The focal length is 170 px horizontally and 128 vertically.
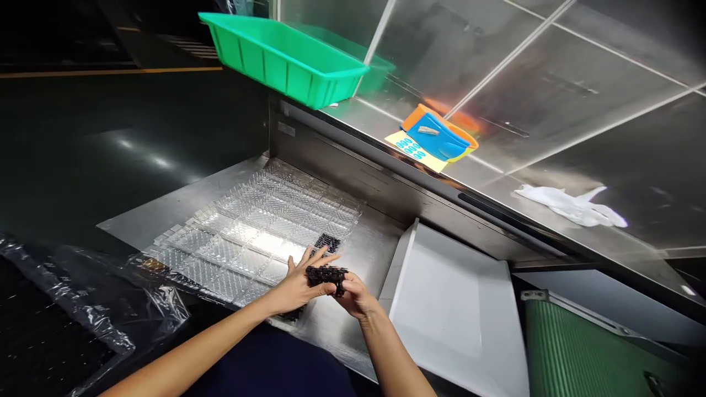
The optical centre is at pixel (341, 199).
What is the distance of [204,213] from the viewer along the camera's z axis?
53.2 centimetres

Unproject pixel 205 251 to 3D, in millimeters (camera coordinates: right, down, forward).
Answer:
(-372, 190, 478)

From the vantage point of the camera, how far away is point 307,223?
1.995ft

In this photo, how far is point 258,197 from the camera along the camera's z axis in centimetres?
62.2

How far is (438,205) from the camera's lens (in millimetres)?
610

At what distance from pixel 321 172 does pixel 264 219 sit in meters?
0.334

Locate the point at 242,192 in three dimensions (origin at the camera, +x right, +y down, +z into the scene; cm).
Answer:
(-34.7, -3.0, 61.1)

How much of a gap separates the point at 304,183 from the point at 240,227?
31.0 cm

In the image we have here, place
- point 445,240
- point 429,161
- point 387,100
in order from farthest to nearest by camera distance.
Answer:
point 445,240
point 387,100
point 429,161

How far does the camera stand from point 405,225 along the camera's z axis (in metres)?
0.762

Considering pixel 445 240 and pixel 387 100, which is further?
pixel 445 240

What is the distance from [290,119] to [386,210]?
0.585 meters

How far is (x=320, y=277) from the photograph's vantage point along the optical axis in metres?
0.279

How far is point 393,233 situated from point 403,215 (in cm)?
12.5

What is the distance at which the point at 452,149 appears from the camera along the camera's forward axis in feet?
1.080

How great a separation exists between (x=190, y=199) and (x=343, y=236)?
1.713 feet

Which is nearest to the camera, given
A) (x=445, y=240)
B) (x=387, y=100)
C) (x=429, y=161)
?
(x=429, y=161)

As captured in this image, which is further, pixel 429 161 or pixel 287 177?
pixel 287 177

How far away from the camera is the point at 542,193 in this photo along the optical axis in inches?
14.86

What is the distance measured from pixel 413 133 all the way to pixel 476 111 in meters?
0.133

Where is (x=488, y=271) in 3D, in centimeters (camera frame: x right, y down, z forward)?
(57.8, 37.6, 68.4)

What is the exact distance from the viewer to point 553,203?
0.375 m
